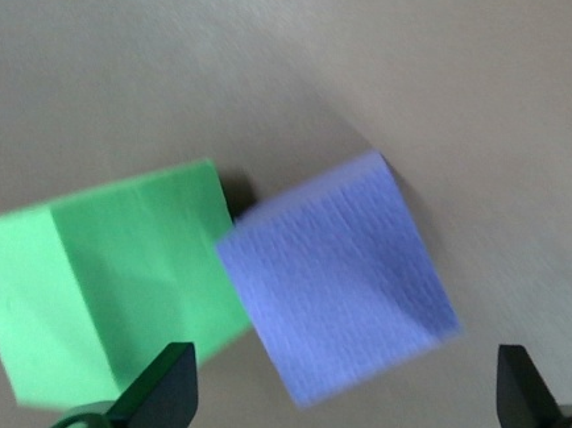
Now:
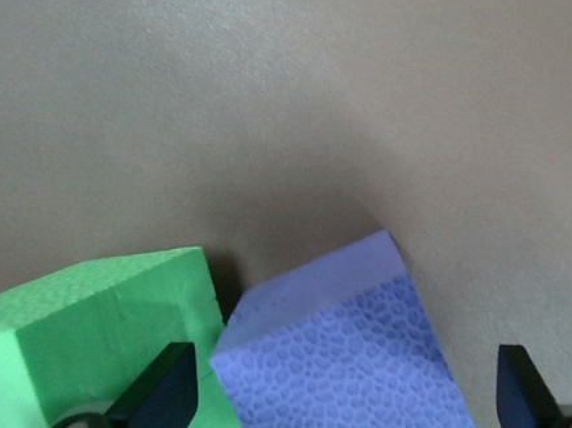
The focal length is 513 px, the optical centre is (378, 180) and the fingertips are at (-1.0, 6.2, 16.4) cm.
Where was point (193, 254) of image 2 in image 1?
[205, 167]
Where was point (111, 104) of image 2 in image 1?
[123, 39]
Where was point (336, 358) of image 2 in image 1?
[325, 245]
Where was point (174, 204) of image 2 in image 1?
[183, 130]
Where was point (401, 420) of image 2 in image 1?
[386, 304]
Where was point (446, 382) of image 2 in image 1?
[427, 270]
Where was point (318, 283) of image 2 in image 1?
[312, 187]
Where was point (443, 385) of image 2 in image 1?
[425, 272]
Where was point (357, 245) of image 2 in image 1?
[352, 161]
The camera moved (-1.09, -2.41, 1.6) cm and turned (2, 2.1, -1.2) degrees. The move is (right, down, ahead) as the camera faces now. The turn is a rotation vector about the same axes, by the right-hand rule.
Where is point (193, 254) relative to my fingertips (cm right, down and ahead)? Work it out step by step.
In image 1: (205, 167)
Lens distortion: small
Corrected for the turn = (205, 167) rotated by (-2, -2.1, 1.2) degrees = (184, 181)
Shift in y = 181 - 254 = -73 px
Pixels from centre = 181 - 180 = 1 px
Depth = (focal length * move down - pixels from centre * move ahead) / shift = (513 * (-2.41) - 1 * 1.6) / (-73) = (-1236.33 - 1.6) / (-73) = -1237.93 / (-73) = 17.0 cm
Right of the camera = (x - centre x) * depth / focal length = (193 - 378) * 17.0 / 513 = -6.1 cm
Down from the camera = (y - centre y) * depth / focal length = (254 - 180) * 17.0 / 513 = 2.5 cm
From the fingertips = (right, down, depth) - fingertips = (-6.1, 2.5, 17.0) - (-1.0, 6.2, 16.4) = (-5.1, -3.7, 0.6) cm
Is that point where the fingertips would close? no
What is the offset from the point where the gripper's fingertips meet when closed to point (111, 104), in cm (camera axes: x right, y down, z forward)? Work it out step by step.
In image 1: (123, 39)
Lens distortion: small
Corrected for the turn = (123, 39) rotated by (-2, -2.1, 1.2) degrees = (104, 50)
Shift in y = 50 - 104 = -54 px
Pixels from centre = 50 - 180 = -130 px
Depth = (focal length * move down - pixels from centre * move ahead) / shift = (513 * (-2.41) - (-130) * 1.6) / (-54) = (-1236.33 - (-208)) / (-54) = -1028.33 / (-54) = 19.0 cm
Right of the camera = (x - centre x) * depth / focal length = (111 - 378) * 19.0 / 513 = -9.9 cm
Down from the camera = (y - centre y) * depth / focal length = (104 - 180) * 19.0 / 513 = -2.8 cm
From the fingertips = (right, down, depth) - fingertips = (-9.9, -2.8, 19.0) - (-1.0, 6.2, 16.4) = (-8.9, -9.0, 2.6) cm
Is that point where the fingertips would close? no
